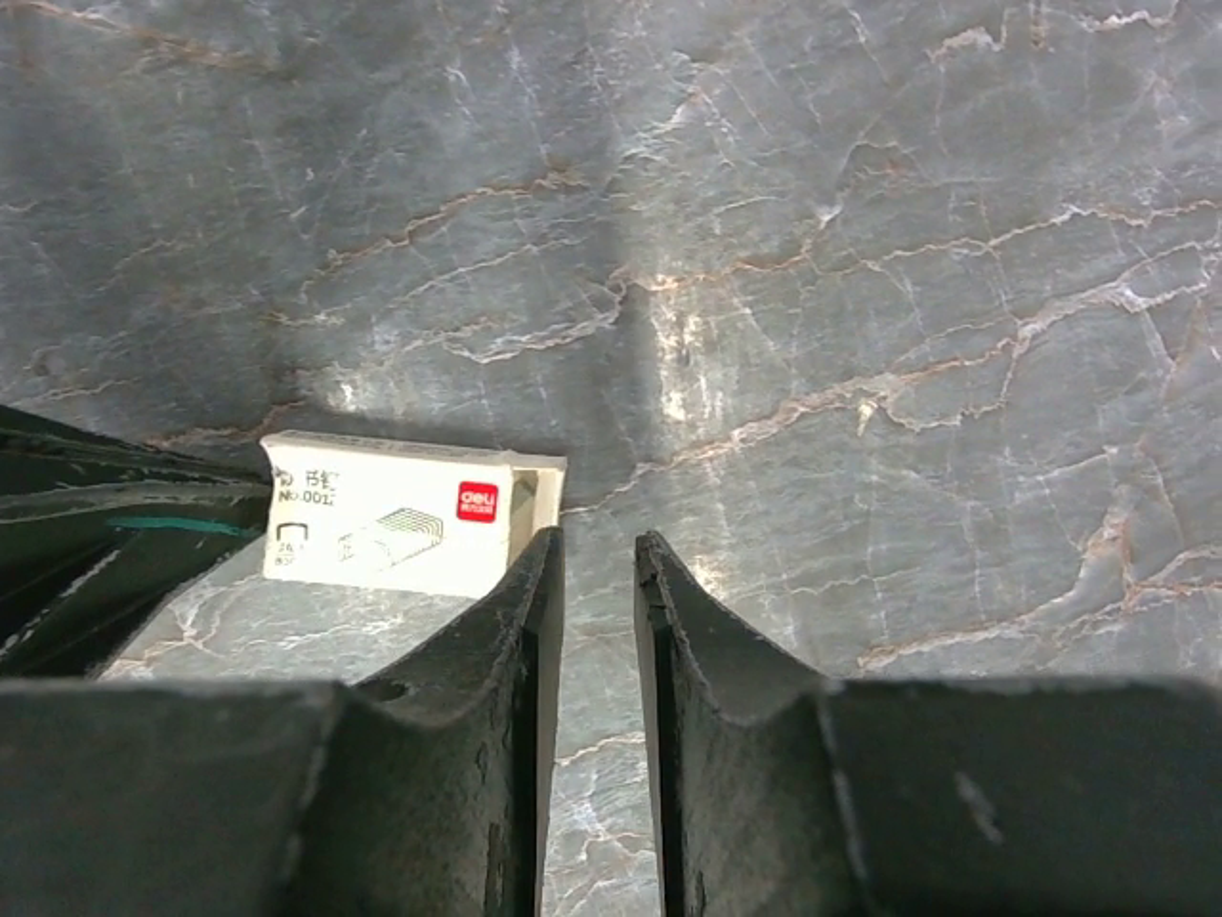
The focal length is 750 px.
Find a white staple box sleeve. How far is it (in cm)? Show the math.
Position in the image: (371, 514)
Opposite edges: (401, 589), (415, 444)
Size in the image = sqrt((415 - 401)^2 + (589 - 444)^2) = 146 px
Actual size: about 3.2 cm
Distance = focal length * actual size / size in the image = 750 * 3.2 / 146 = 16.4 cm
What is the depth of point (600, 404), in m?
0.171
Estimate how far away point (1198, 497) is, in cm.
18.5
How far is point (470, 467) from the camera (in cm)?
16.0
